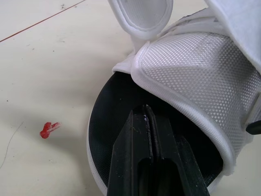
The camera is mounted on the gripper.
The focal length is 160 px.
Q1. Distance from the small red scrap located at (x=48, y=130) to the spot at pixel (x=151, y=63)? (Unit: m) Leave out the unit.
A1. 0.082

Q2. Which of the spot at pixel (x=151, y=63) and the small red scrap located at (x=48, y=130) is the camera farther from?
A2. small red scrap located at (x=48, y=130)

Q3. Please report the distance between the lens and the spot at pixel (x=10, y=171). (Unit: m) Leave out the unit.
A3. 0.092

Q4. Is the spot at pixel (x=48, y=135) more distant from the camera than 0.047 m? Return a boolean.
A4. true

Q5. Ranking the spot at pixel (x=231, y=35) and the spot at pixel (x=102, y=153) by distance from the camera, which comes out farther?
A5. spot at pixel (x=102, y=153)

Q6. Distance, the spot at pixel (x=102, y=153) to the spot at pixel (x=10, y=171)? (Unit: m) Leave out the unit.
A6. 0.054

